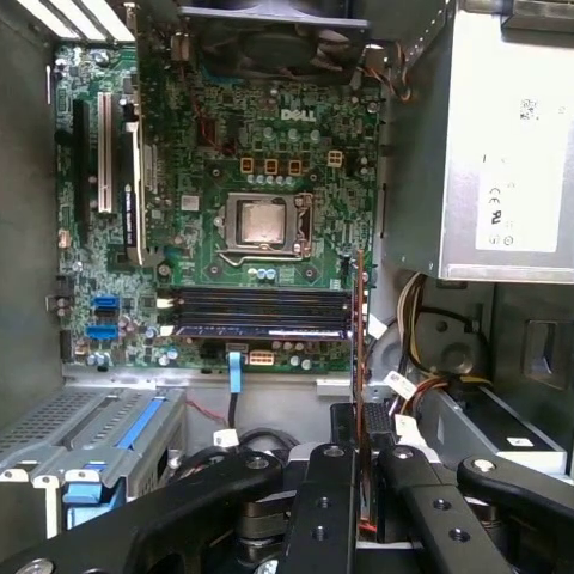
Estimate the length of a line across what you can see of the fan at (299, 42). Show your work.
Actual span ~ 8.9 cm
Endpoints: (199, 42), (365, 42)
Apparent span = 365 - 199 = 166 px
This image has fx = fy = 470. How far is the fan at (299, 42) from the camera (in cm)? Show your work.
Depth = focal length * actual span / apparent span = 470 * 8.9 / 166 = 25.2 cm
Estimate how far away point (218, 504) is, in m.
0.096
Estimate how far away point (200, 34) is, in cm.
24.1
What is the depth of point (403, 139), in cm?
32.9
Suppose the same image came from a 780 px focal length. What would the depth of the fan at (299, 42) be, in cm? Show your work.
Depth = focal length * actual span / apparent span = 780 * 8.9 / 166 = 41.8 cm
